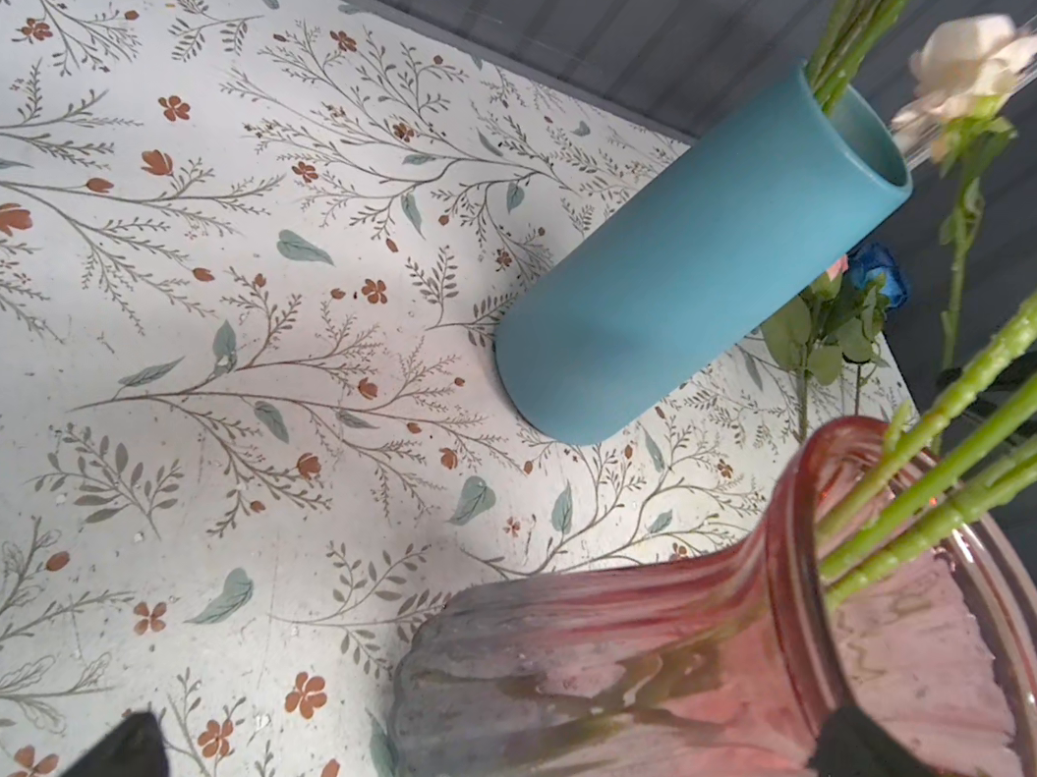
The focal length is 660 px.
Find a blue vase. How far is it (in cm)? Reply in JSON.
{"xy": [788, 182], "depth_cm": 26.3}
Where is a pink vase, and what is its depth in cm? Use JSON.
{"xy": [611, 705], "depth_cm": 19.6}
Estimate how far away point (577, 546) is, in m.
0.38
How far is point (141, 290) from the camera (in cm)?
31.1
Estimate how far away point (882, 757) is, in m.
0.08
